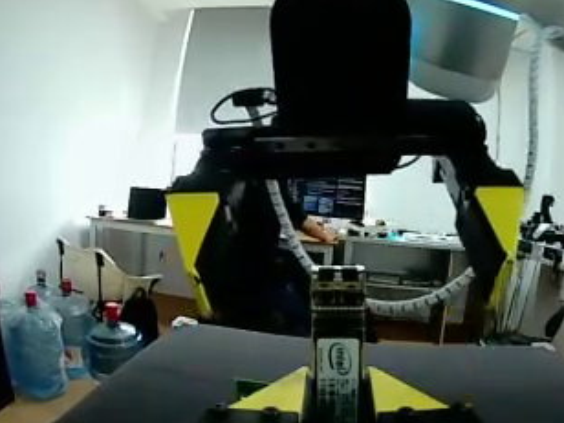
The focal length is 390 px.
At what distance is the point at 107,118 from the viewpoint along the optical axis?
2660mm

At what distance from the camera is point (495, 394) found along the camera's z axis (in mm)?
417

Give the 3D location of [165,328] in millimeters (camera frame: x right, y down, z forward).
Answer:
(-830, 802, 2524)

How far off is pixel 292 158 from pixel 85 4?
2.75 meters

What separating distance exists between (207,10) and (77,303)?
8.684 ft

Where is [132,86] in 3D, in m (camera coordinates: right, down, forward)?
(-1.265, -1.029, 2.930)

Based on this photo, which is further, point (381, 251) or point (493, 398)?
point (381, 251)

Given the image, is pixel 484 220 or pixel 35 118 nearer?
pixel 484 220

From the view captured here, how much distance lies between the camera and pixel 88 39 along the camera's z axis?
2.26 meters

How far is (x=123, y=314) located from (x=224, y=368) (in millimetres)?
1694

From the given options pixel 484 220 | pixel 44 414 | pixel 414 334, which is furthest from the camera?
pixel 414 334

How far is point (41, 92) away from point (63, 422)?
2.23 metres

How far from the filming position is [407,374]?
49.6 centimetres

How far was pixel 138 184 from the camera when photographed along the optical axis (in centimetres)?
320.7

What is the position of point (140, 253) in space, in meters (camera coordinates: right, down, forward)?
(-1.268, 0.359, 3.250)

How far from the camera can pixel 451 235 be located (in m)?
2.73

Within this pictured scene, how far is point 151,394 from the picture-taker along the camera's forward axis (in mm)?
409

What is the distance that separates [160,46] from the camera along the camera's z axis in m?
3.16

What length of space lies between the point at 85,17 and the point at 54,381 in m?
2.22

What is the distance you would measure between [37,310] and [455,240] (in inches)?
99.65

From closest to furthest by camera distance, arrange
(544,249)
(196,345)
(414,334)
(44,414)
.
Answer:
(196,345)
(44,414)
(544,249)
(414,334)

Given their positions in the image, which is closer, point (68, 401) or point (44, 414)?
point (44, 414)

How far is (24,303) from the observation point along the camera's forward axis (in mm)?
1500
